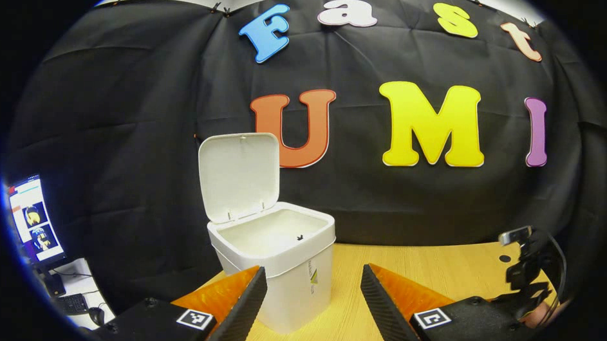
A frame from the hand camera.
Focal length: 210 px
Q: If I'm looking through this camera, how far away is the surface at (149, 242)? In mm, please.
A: 612 millimeters
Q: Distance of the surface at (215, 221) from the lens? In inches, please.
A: 15.1 inches
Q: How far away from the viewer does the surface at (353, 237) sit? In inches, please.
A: 28.0 inches
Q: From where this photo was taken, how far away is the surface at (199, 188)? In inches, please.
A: 31.5 inches
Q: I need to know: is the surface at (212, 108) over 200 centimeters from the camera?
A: no
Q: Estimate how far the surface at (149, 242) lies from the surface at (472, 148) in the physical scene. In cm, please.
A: 124.5 centimeters
